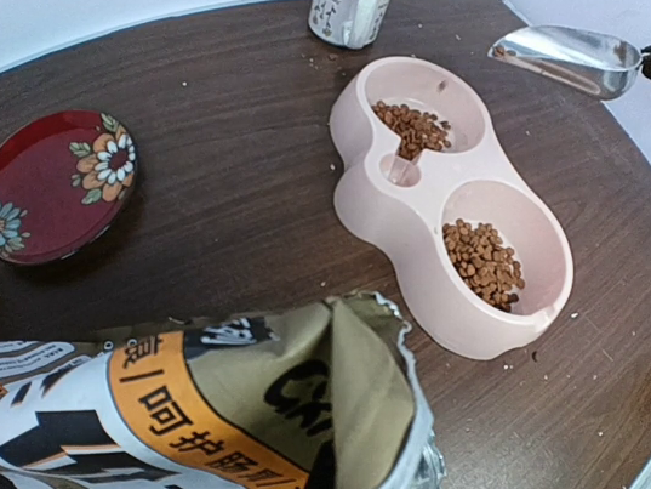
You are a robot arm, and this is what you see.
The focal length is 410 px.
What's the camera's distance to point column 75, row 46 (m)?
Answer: The camera is 0.387 m from point column 75, row 46.
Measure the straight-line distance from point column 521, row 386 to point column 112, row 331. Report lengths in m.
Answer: approx 0.322 m
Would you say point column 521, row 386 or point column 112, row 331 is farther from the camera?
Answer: That would be point column 521, row 386.
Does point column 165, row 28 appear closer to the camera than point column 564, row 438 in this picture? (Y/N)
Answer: N
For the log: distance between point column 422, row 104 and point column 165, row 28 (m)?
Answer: Close to 0.318 m.
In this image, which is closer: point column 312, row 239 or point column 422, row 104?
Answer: Going with point column 312, row 239.
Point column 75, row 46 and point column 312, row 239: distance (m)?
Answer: It comes to 0.375 m.
